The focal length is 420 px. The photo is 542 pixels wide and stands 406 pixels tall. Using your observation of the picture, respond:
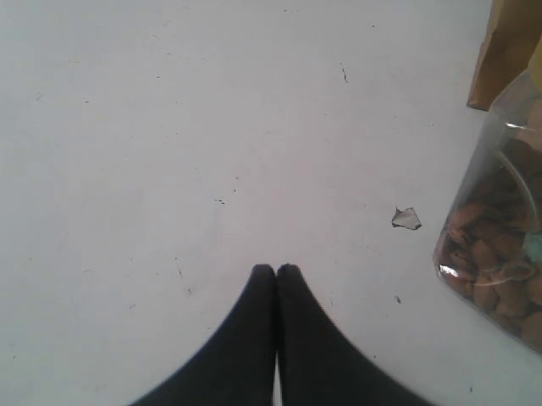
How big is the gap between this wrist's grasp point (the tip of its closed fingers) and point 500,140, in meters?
0.138

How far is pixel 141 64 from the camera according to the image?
48.9 cm

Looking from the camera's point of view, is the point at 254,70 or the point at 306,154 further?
the point at 254,70

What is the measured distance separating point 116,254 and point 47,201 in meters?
0.086

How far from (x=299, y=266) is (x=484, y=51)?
26.9 centimetres

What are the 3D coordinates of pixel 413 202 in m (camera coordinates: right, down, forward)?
(0.108, 0.014, 0.316)

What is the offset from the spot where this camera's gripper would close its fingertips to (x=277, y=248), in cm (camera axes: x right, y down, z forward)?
(0.3, 1.3, 16.9)

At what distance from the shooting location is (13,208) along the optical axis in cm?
32.7

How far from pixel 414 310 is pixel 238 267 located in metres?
0.113

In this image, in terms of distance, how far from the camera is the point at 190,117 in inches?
16.03

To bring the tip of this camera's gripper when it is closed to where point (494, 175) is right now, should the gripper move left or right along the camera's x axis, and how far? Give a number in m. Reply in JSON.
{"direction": "right", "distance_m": 0.106}

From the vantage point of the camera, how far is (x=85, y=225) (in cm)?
31.1

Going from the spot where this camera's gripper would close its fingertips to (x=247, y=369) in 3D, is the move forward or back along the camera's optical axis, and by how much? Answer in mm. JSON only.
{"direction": "back", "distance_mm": 51}

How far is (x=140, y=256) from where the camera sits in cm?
28.8

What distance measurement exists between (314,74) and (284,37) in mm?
101

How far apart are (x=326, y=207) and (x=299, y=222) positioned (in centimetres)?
2.6

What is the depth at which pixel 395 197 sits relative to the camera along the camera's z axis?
320mm

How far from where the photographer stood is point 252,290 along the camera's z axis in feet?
0.324

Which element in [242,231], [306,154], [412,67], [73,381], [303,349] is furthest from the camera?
[412,67]

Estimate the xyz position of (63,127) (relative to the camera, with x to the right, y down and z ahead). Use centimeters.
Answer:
(-19.7, -5.5, 40.3)

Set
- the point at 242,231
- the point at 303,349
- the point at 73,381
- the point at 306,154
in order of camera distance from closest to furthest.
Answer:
the point at 303,349, the point at 73,381, the point at 242,231, the point at 306,154

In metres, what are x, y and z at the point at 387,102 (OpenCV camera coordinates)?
(0.116, -0.081, 0.414)

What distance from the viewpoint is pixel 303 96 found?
0.429m

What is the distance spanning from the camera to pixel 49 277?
0.280 m

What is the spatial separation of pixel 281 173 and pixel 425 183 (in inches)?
4.50

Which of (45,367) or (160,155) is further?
(160,155)
